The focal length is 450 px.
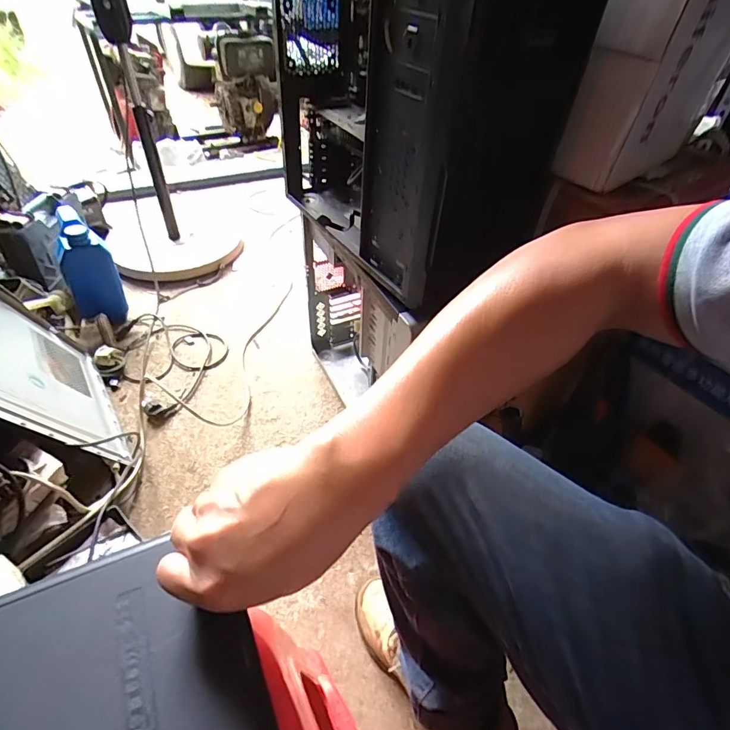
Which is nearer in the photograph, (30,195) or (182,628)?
(182,628)

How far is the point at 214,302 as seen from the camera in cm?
117.1

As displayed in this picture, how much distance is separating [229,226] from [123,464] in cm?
79.9

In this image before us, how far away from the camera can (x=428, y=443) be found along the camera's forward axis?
0.854 feet

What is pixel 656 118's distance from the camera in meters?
0.49

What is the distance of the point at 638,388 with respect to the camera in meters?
0.86

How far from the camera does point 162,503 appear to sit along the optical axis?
832mm

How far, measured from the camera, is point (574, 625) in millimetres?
323

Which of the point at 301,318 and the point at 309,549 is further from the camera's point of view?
the point at 301,318

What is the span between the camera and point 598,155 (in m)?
0.53

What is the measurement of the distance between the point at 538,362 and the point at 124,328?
1.04 meters

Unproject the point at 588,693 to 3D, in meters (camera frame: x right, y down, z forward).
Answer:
(0.154, 0.226, 0.304)

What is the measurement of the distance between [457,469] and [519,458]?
67 mm

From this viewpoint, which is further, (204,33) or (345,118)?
(204,33)

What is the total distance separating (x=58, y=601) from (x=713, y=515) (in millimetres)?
842

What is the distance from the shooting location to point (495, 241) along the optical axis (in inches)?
25.20

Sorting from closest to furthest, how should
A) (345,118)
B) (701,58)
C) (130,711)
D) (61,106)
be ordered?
1. (130,711)
2. (701,58)
3. (345,118)
4. (61,106)

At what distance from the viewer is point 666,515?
2.332 ft

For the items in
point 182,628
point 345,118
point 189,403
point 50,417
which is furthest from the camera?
point 189,403

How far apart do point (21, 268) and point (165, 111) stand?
68.4 centimetres

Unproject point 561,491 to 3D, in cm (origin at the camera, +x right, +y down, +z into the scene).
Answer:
(16.6, 10.7, 37.7)

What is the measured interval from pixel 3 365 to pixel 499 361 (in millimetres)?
753

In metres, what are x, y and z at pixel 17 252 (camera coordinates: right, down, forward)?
(-0.739, -0.238, 0.956)
